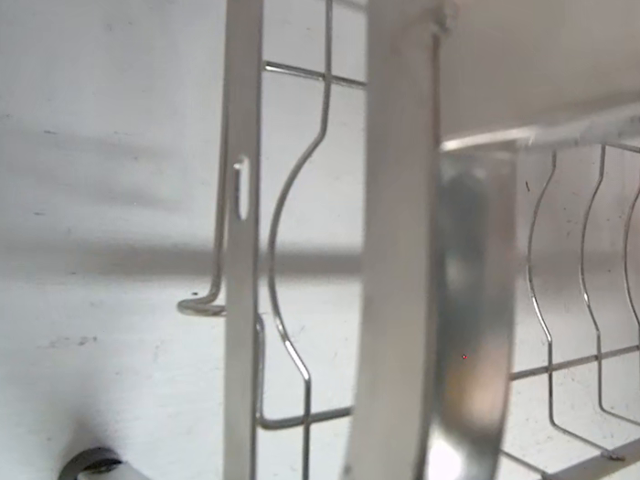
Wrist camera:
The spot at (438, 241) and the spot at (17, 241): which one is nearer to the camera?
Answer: The spot at (438, 241)
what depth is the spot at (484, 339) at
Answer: 2.4 inches
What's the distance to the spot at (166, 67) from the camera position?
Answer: 7.9 inches
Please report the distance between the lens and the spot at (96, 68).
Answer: 7.5 inches
